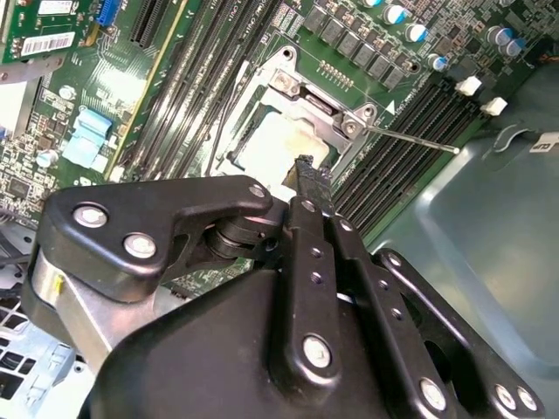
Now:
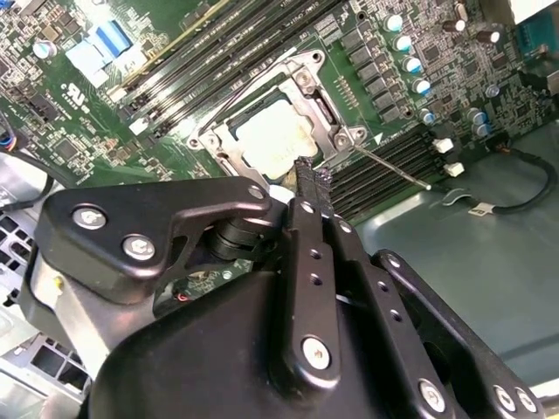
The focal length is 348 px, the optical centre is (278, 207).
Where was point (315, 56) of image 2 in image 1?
[286, 53]
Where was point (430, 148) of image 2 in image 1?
[454, 96]
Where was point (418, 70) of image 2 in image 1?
[405, 16]
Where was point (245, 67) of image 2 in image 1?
[221, 96]
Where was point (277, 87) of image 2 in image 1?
[260, 102]
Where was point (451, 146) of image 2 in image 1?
[478, 83]
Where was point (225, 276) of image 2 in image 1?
hidden
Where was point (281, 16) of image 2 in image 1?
[233, 30]
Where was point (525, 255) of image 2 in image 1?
out of view
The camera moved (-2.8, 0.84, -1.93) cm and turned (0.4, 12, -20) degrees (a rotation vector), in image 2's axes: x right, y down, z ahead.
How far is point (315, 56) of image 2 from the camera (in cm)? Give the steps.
Match in image 1: (286, 53)
Lens distortion: small
Without the rotation = (286, 53) rotated by (-0.4, -12, 20) degrees = (266, 55)
Shift in x = 266 - 315 = -49 px
Pixels from centre = 266 - 278 = -12 px
Depth = (focal length × move right - pixels from centre × move ahead) / shift = (348 × (-2.8) - (-12) × (-1.93)) / (-49) = (-974.4 - 23.16) / (-49) = -997.56 / (-49) = 20.4 cm
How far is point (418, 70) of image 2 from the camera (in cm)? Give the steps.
Match in image 1: (405, 16)
Lens distortion: small
Without the rotation = (405, 16) rotated by (-0.4, -12, 20) degrees = (380, 71)
Shift in x = 380 - 418 = -38 px
Pixels from centre = 380 - 278 = 102 px
Depth = (focal length × move right - pixels from centre × move ahead) / shift = (348 × (-2.8) - 102 × (-1.93)) / (-38) = (-974.4 - (-196.86)) / (-38) = -777.54 / (-38) = 20.5 cm
